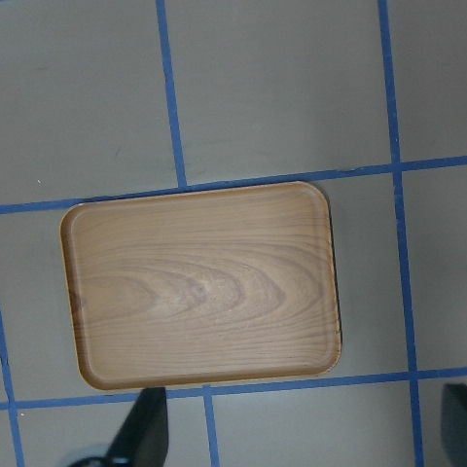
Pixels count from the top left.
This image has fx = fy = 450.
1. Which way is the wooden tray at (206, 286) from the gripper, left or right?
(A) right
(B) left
(B) left
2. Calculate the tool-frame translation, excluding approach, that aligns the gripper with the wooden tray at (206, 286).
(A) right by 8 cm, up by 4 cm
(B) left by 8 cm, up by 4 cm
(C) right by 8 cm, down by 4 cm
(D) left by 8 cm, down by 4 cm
(D) left by 8 cm, down by 4 cm
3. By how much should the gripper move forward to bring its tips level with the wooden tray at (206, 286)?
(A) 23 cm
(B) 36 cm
(B) 36 cm
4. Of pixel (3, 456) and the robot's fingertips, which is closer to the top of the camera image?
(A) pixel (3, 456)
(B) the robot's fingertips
(B) the robot's fingertips
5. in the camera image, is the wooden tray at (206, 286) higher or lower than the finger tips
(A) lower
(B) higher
(B) higher
